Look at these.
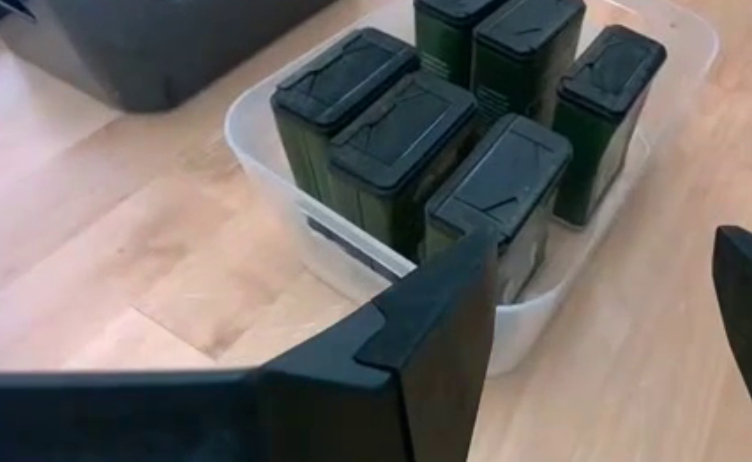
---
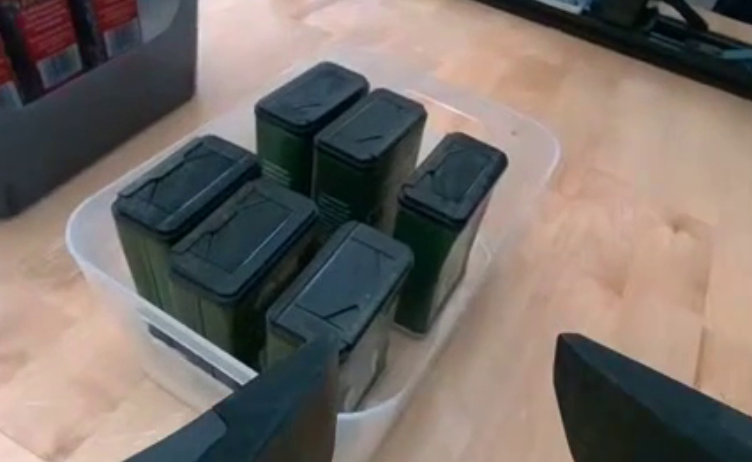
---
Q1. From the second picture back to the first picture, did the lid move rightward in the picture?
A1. yes

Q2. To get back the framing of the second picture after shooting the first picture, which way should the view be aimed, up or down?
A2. up

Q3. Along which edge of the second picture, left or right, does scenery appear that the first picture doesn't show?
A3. right

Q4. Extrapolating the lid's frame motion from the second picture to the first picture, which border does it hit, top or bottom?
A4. top

